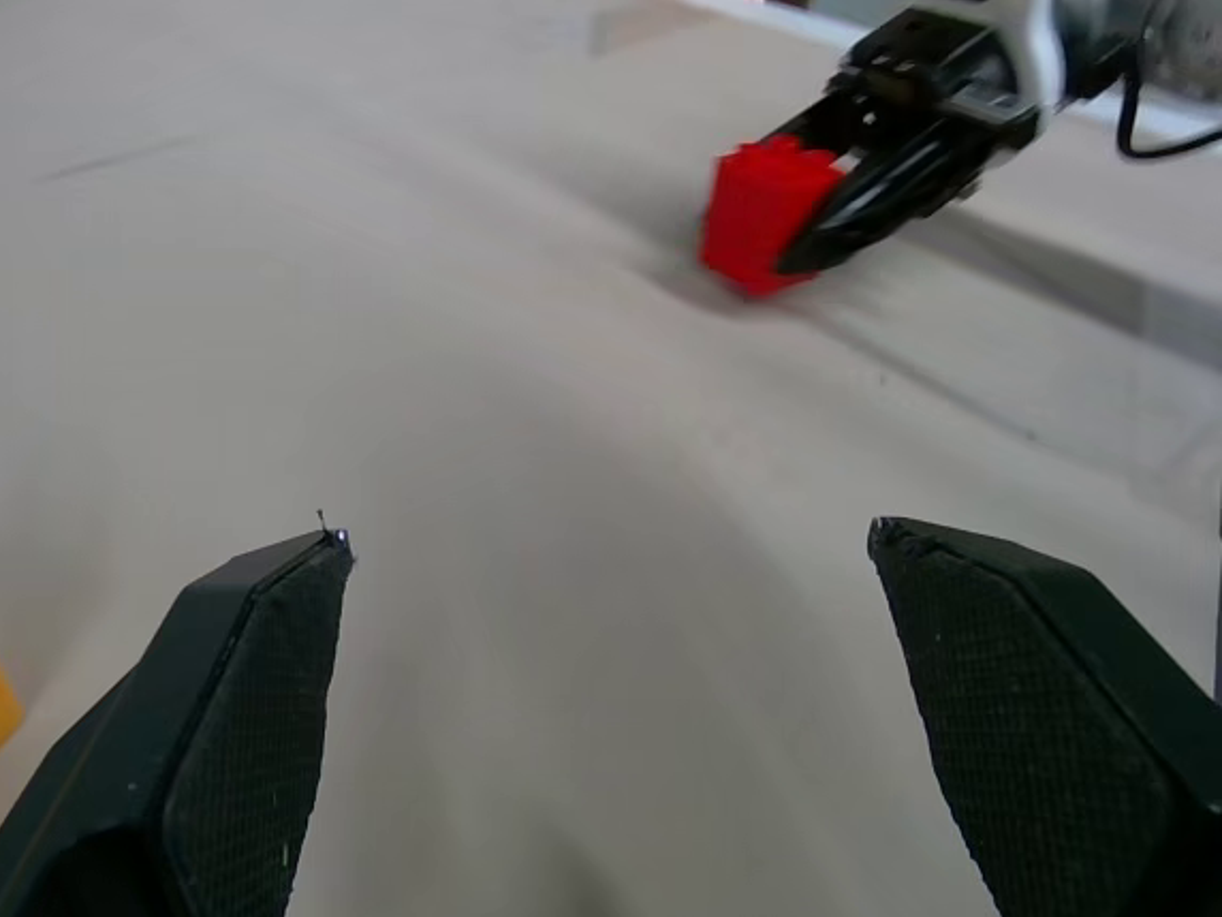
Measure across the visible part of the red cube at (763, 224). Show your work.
True span ≈ 5.2 cm
Edge pixels: (744, 292), (789, 138)
Span in the image = sqrt((789 - 744)^2 + (292 - 138)^2) = 160 px
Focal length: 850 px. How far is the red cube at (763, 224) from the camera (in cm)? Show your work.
Distance from the camera = focal length * true span / span in the image = 850 * 5.2 / 160 = 27.6 cm
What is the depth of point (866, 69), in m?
0.289
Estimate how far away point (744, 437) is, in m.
0.248
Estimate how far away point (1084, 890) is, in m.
0.064
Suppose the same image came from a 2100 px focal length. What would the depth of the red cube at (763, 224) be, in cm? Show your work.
Distance from the camera = focal length * true span / span in the image = 2100 * 5.2 / 160 = 68.2 cm
